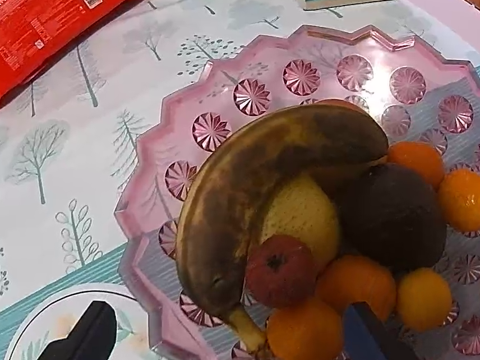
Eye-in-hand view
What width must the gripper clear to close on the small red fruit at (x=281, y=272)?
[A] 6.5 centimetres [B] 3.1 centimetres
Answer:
B
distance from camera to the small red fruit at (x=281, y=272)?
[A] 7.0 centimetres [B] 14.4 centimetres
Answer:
B
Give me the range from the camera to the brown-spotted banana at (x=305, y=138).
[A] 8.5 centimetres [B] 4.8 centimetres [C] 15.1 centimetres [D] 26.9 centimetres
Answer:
C
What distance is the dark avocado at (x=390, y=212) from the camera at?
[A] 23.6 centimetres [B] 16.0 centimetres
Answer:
B
